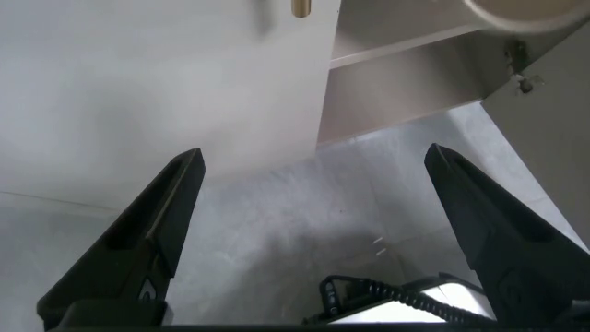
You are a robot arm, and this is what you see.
* **camera-to-point (568, 51) distance:** 42 cm.
* **true distance point (369, 100) to point (512, 54):** 25 cm.
* **point (369, 100) z-depth:** 60 cm.
* **depth reading for point (502, 80):** 54 cm.
